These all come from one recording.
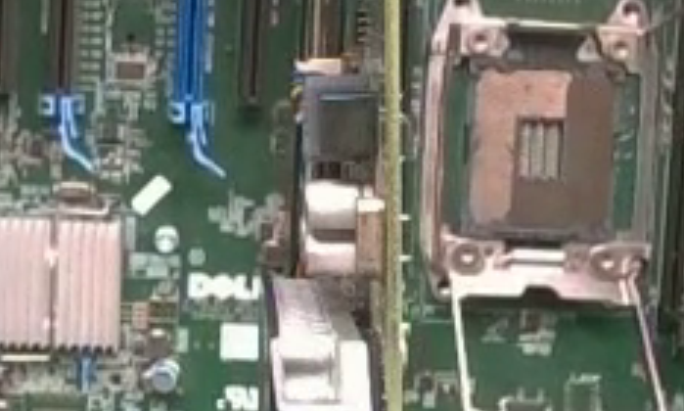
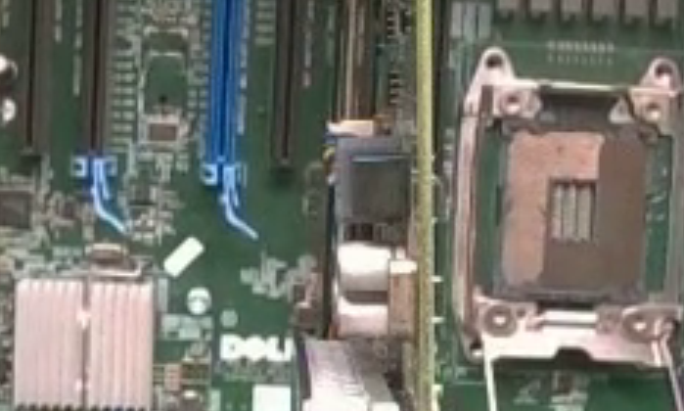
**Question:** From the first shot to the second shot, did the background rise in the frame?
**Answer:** no

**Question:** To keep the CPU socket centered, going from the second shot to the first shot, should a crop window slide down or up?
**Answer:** up

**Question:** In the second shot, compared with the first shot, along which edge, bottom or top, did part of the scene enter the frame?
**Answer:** top

